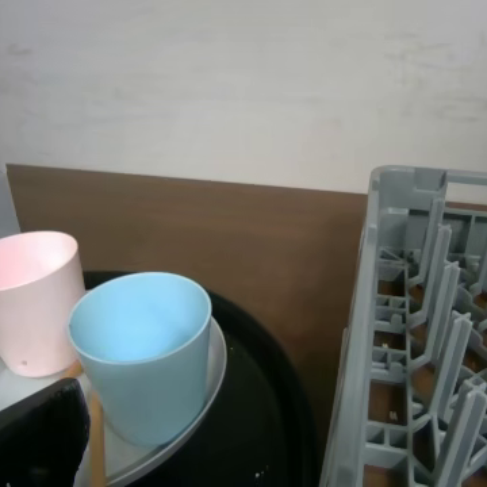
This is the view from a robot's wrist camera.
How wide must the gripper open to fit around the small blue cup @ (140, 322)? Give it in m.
0.067 meters
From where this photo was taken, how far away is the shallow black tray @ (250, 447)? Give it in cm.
26.8 centimeters
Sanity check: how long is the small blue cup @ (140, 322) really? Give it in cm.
9.9 centimeters
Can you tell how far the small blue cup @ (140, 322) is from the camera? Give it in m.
0.279 meters
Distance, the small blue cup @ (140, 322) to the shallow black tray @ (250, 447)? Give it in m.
0.104 meters
